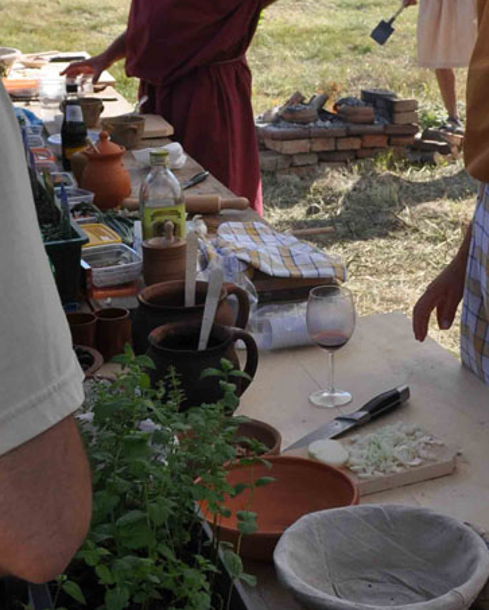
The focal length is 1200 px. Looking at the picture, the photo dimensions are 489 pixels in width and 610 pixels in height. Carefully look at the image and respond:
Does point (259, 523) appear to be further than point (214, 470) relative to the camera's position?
Yes

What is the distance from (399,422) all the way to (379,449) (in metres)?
0.17

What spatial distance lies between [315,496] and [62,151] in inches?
89.5

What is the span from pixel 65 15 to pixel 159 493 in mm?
14815

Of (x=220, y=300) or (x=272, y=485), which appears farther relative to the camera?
(x=220, y=300)

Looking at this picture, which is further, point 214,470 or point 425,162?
point 425,162

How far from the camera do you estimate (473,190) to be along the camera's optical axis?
7.01m

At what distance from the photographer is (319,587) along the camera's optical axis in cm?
151

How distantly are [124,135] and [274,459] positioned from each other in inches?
99.7

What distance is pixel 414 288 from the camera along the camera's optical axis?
5692 mm

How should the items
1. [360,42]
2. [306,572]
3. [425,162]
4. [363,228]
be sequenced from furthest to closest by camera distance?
1. [360,42]
2. [425,162]
3. [363,228]
4. [306,572]

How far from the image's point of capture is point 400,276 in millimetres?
5851

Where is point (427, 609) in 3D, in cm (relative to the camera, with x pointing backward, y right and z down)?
(-133, 21, 34)

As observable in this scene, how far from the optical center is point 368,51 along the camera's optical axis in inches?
486

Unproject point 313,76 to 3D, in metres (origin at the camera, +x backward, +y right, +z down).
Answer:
(-11.10, 0.64, -2.13)

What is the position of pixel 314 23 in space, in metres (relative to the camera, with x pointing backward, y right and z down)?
(-14.42, 0.85, -3.40)

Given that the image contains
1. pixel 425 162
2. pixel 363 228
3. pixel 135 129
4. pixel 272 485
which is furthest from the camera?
pixel 425 162

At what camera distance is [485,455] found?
77.5 inches

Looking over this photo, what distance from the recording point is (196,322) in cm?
210

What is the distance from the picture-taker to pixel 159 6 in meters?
4.47

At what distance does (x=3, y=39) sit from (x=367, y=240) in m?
8.16

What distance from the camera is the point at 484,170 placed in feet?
7.52

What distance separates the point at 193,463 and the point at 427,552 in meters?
0.37
